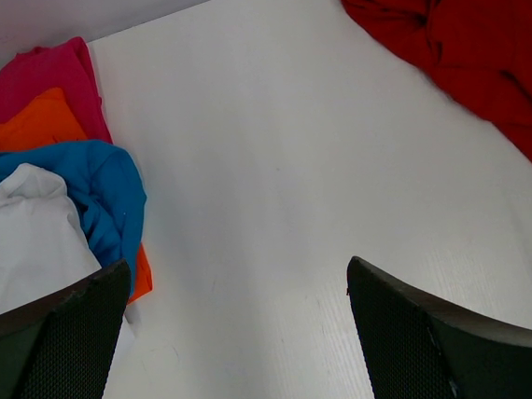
Taking x to grow rightward, would the offset dx = x_object - x_centre for the orange t-shirt at <28, 130> be negative or positive? Format: JSON
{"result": "negative"}
If the goal is to get the orange t-shirt at <28, 130> farther from the photo's vertical midline, should I tap its left or right side? Format: JSON
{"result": "right"}
